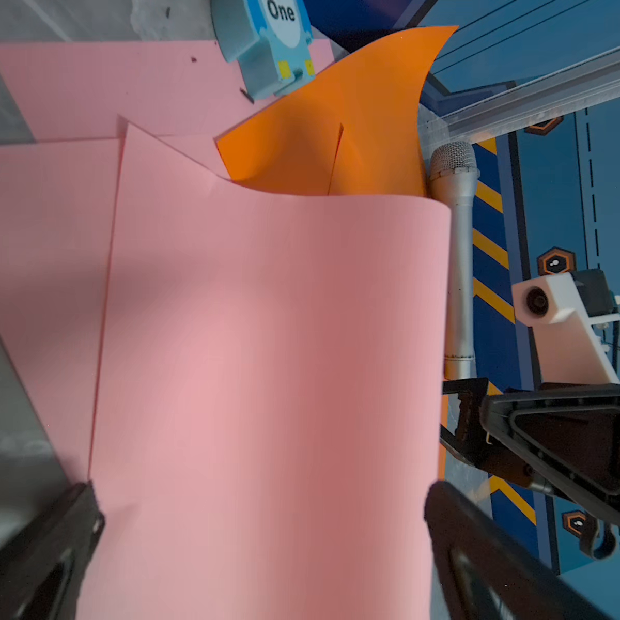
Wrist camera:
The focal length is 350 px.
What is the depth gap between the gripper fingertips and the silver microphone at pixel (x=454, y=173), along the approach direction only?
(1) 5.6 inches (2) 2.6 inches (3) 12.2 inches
(3)
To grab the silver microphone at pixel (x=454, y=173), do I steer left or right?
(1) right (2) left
(1)
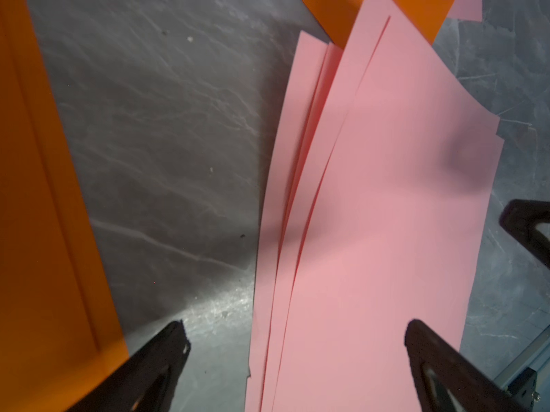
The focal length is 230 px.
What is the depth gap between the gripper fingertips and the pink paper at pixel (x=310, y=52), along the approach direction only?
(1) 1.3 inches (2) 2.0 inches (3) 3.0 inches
(3)
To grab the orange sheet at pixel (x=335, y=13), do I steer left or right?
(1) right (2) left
(1)
